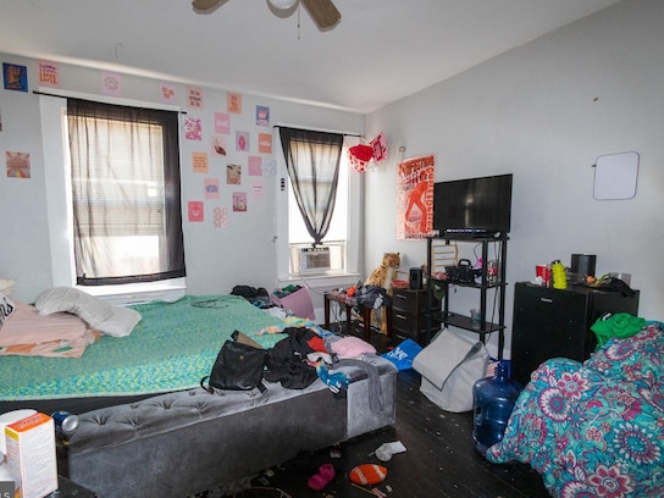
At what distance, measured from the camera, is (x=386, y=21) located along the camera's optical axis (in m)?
2.53

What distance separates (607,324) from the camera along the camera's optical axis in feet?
6.98

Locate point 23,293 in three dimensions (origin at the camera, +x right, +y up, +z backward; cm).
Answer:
(-269, -39, -304)

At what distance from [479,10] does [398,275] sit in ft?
8.63

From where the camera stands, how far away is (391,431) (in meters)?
2.28

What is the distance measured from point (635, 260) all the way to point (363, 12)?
243 centimetres

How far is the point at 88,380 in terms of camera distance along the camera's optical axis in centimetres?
169

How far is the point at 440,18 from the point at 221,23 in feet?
5.05

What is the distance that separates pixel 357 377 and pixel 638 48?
8.90 ft

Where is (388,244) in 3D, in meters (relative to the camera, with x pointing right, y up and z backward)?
(0.69, 0.05, -4.42)

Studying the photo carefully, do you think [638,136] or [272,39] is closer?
[638,136]

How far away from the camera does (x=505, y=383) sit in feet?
7.14

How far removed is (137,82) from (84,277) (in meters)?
1.91

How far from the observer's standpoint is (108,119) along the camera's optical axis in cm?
321

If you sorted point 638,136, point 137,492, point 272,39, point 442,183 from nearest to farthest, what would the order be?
point 137,492 → point 638,136 → point 272,39 → point 442,183

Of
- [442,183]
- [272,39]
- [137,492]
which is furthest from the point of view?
[442,183]

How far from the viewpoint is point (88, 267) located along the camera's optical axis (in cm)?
323

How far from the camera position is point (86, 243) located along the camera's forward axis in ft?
10.5

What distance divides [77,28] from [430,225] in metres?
3.43

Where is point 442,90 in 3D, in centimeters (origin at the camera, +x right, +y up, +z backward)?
(111, 159, -363)

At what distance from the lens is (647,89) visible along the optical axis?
7.54 ft

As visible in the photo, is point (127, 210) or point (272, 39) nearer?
point (272, 39)

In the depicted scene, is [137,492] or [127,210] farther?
[127,210]
